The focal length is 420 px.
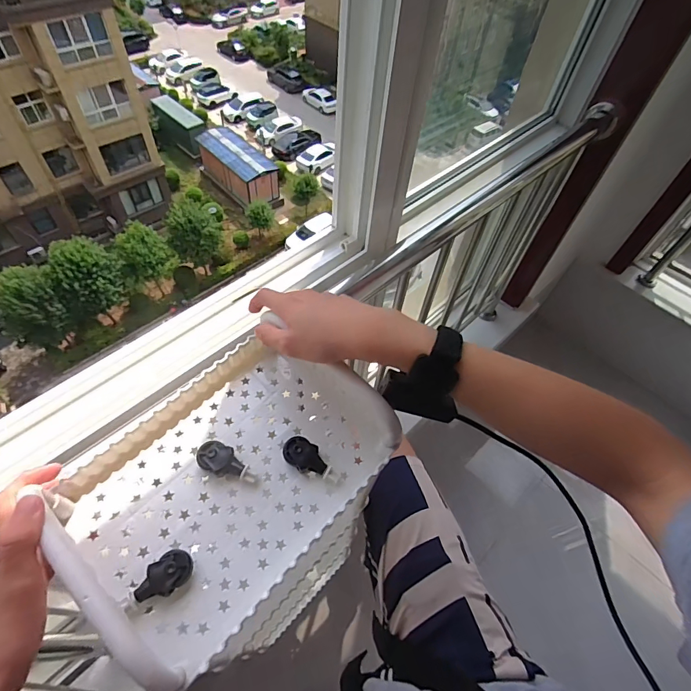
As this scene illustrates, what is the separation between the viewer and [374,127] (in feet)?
1.772

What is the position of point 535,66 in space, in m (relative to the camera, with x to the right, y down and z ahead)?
(0.491, -0.723, 1.080)

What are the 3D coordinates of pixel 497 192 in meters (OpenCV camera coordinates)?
(0.292, -0.295, 0.801)

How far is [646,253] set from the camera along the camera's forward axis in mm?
1718

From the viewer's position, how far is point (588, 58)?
3.142ft

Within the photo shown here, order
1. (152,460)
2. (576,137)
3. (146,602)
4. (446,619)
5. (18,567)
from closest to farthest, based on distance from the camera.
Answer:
(18,567), (146,602), (152,460), (446,619), (576,137)

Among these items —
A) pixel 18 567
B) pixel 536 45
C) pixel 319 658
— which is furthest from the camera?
pixel 319 658

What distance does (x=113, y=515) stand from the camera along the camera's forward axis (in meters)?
0.382

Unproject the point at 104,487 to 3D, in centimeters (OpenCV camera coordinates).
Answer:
(-22.7, 13.4, 39.3)

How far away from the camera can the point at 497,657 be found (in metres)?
0.477

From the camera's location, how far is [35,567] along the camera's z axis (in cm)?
28.2

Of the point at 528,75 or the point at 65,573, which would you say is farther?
the point at 528,75

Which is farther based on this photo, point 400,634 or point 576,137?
point 576,137

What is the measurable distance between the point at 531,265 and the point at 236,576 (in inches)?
54.09

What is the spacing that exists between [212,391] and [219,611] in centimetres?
20.5

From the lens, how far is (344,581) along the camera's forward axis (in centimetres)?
136.3

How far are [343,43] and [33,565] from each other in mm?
593

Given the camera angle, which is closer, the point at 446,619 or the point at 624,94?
the point at 446,619

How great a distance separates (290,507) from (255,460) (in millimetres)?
58

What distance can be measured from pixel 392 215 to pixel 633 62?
741 mm

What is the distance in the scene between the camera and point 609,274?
1.777m

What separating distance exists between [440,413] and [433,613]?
300 mm

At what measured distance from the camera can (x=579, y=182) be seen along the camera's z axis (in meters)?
1.186
